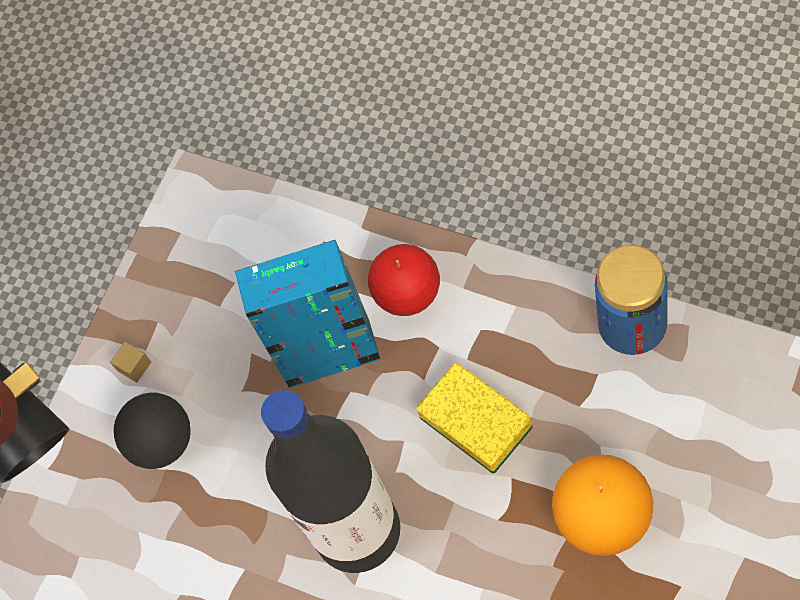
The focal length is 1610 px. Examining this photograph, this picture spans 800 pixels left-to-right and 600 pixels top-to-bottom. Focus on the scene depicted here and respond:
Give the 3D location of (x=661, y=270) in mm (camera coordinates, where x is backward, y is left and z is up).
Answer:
(-1318, -214, 24)

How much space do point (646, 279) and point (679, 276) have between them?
2.990 feet

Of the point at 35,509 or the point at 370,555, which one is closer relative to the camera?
the point at 370,555

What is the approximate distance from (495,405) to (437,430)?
58mm

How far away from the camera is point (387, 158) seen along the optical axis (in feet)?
7.715

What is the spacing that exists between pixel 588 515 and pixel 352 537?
189mm

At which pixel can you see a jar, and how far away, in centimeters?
[631,299], 131.2 centimeters

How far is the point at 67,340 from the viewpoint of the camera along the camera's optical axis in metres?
2.308

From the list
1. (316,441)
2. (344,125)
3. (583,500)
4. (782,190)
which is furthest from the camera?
(344,125)

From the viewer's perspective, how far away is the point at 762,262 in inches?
86.62

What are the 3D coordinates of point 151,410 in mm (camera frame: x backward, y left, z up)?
(-1383, 213, -95)

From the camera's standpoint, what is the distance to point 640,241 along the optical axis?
7.347ft

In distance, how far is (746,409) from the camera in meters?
1.374

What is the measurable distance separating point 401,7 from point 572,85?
0.299 m

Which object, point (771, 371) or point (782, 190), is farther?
point (782, 190)

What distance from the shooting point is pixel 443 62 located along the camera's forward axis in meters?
2.404

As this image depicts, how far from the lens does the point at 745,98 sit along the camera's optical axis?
2305 mm

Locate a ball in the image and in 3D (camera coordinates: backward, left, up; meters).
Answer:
[152, 430], at (-1.377, 0.211, -0.112)

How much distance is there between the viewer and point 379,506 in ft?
4.195
